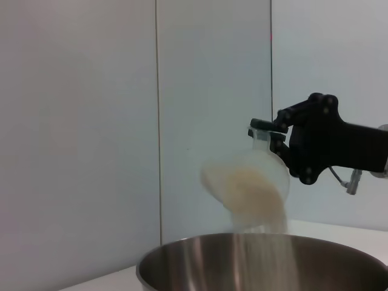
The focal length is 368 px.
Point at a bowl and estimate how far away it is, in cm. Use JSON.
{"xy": [200, 270], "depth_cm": 40.0}
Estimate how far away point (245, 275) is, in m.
0.408
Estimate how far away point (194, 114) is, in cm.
74.4
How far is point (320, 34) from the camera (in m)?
0.886
